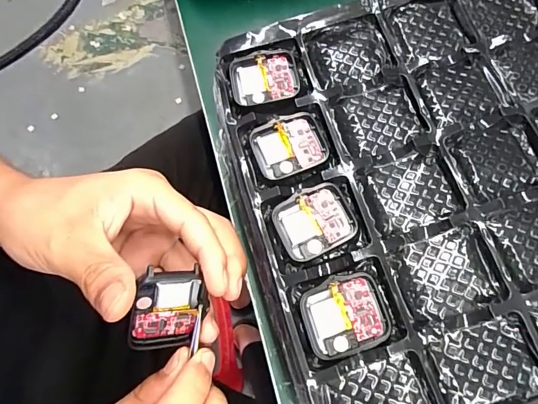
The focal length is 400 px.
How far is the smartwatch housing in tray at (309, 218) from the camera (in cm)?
22.6
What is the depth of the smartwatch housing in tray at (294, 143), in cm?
24.0
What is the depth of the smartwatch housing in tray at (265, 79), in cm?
25.6
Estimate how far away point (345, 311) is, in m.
0.20
